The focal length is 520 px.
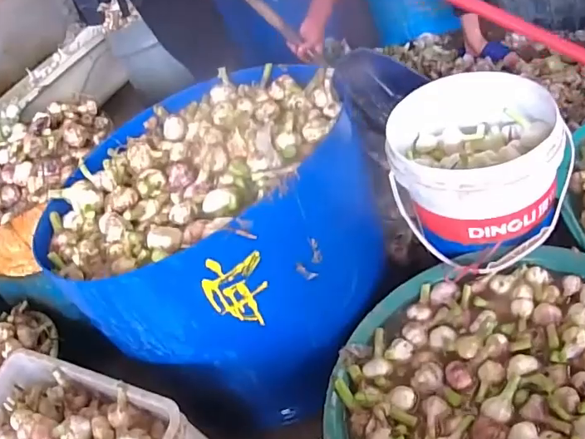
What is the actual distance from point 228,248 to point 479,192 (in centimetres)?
38.6

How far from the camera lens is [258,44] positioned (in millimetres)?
1368

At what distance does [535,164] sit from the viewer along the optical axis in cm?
73.6

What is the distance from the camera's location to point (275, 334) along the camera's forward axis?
0.753 meters

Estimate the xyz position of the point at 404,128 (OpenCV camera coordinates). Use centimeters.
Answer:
(20.3, -16.7, 90.7)

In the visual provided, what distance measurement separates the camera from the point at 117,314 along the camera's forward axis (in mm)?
715

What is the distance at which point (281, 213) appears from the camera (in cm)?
67.2

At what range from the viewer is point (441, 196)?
2.535ft

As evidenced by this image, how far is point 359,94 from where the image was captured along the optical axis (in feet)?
4.512

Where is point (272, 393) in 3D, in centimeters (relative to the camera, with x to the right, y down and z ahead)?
(-3.4, 29.5, 83.7)

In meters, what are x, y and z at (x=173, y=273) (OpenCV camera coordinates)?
(-0.156, 0.070, 0.660)

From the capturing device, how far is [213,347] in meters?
0.744

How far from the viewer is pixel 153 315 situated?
702mm
